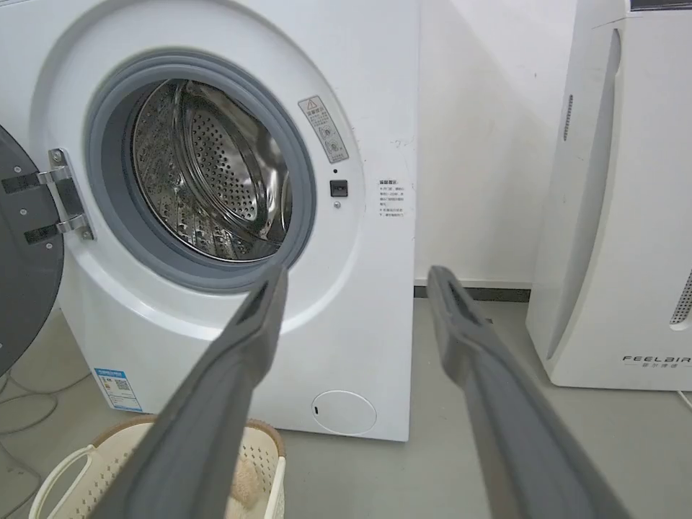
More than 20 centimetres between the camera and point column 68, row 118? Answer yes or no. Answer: yes
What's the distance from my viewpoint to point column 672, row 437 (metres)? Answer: 0.610 metres
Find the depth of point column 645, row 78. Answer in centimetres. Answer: 45.8 centimetres
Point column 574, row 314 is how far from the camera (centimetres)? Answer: 64.7 centimetres
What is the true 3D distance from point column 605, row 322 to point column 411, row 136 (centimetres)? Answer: 52.7 centimetres
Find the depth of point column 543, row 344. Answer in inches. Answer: 30.5 inches
